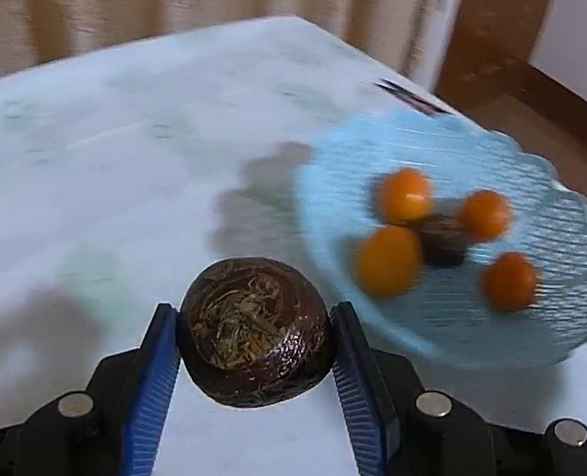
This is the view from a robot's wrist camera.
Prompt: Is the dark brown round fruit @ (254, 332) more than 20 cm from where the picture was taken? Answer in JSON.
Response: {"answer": false}

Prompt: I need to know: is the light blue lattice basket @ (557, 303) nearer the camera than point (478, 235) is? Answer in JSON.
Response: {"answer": true}

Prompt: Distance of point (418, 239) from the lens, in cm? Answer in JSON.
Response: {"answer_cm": 29.9}

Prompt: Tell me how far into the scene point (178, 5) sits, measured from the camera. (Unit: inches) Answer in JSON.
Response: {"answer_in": 24.1}

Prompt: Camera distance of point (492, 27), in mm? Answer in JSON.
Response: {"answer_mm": 1629}

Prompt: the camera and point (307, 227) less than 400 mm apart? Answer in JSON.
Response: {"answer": true}

